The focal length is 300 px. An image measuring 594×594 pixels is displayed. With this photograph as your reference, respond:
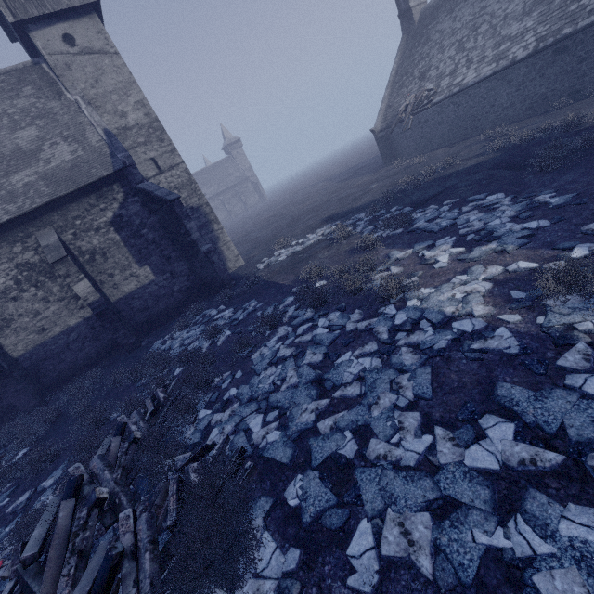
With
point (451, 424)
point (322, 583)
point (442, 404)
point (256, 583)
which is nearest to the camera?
point (322, 583)

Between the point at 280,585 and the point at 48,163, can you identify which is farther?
the point at 48,163

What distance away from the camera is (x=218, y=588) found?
3092 millimetres

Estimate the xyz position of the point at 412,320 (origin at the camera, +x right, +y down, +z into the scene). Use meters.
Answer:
(2.22, 0.46, 5.71)

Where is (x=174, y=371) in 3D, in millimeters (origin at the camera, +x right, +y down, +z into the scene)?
(-3791, 2303, 9156)

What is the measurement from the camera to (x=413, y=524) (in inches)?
115

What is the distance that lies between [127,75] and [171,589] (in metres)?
19.5

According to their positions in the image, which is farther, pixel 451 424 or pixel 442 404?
pixel 442 404

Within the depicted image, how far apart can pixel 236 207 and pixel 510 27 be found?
61.9 meters

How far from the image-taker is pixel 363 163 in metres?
38.0

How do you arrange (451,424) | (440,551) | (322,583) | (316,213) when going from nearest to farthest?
(440,551) → (322,583) → (451,424) → (316,213)

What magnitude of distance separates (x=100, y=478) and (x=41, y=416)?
7161mm

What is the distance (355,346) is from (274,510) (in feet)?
10.3

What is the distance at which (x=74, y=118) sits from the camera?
13.5m

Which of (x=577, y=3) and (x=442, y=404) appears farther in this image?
(x=577, y=3)

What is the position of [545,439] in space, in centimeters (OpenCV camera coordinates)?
(259, 149, 310)

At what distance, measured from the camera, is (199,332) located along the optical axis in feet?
36.3

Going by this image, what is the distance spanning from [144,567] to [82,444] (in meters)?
4.62

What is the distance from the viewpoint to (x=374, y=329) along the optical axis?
238 inches

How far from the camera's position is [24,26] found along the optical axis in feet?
42.2

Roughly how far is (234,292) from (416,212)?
8059 millimetres

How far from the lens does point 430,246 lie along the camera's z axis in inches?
324

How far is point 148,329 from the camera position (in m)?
14.7
